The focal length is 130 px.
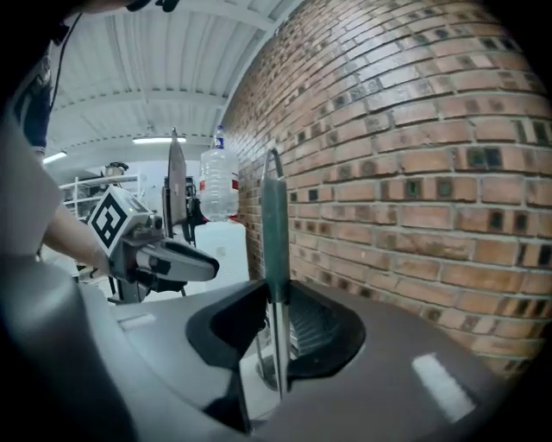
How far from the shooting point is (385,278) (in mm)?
265

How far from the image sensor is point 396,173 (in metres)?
0.235

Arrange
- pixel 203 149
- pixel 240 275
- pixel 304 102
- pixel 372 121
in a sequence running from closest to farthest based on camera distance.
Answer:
pixel 372 121 → pixel 304 102 → pixel 240 275 → pixel 203 149

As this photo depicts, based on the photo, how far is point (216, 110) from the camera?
1.956 m

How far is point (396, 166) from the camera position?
23.2 cm

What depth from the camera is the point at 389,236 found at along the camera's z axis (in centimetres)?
26.2

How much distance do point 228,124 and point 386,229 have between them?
193.1cm

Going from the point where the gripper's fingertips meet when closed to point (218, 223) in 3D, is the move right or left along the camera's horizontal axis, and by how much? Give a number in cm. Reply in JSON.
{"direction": "left", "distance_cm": 35.2}

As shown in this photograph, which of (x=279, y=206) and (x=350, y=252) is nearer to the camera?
(x=279, y=206)

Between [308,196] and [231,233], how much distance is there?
471mm

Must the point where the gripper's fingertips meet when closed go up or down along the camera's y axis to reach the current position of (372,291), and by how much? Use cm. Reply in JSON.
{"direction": "down", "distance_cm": 15.4}

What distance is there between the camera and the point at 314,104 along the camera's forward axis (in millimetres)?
391

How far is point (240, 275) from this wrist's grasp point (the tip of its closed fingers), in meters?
0.739

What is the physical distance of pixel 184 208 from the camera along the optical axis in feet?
4.915

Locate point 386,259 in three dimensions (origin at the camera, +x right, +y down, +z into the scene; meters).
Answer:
(0.272, 0.105, 0.267)

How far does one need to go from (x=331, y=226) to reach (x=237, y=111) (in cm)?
147.4

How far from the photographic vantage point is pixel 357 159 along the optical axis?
31.0 cm

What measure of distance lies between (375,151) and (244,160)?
0.929 m

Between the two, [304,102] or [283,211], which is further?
[304,102]

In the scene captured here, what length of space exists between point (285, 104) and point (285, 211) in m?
0.688

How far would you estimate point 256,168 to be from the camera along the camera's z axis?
810mm

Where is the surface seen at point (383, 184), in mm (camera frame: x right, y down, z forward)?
(256, -83, 265)

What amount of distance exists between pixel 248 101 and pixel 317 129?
2.981 ft

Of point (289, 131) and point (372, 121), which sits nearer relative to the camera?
point (372, 121)

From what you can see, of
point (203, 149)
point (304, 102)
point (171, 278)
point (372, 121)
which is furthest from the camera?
point (203, 149)

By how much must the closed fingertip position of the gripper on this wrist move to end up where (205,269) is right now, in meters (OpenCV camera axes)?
(-0.089, 0.015, 0.045)

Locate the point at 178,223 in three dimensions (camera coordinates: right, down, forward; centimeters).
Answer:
(-101.2, 5.1, 111.5)
